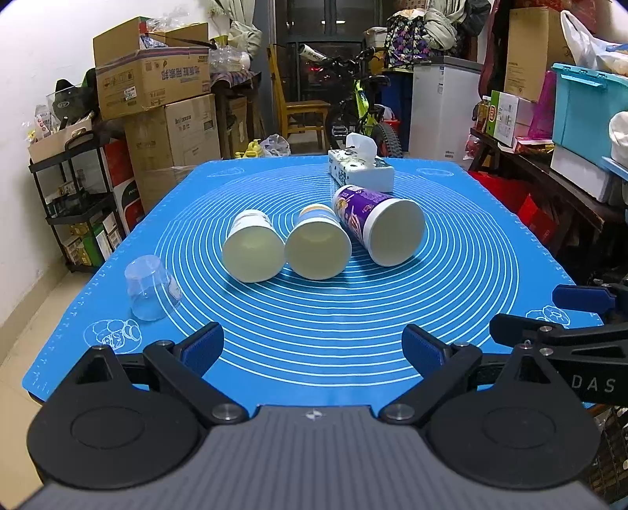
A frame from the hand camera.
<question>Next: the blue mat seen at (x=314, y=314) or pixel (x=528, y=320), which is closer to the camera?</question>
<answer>It looks like pixel (x=528, y=320) is nearer.</answer>
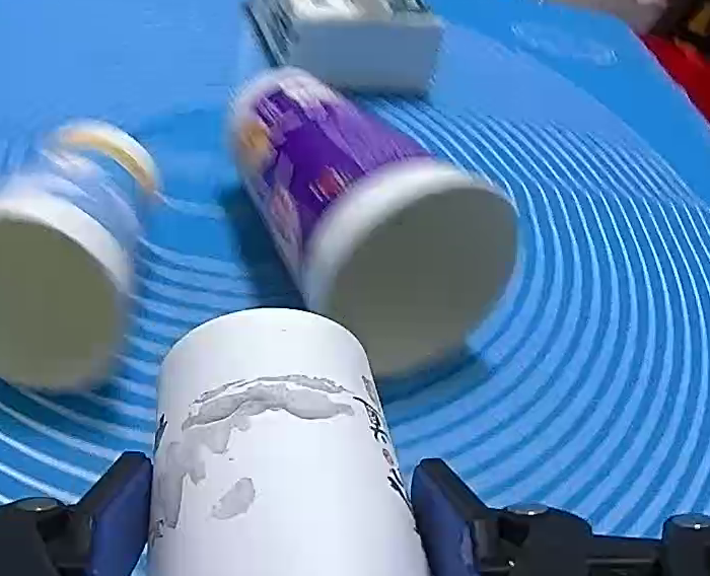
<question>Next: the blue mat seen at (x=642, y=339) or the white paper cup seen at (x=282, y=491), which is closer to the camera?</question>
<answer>It looks like the white paper cup is nearer.</answer>
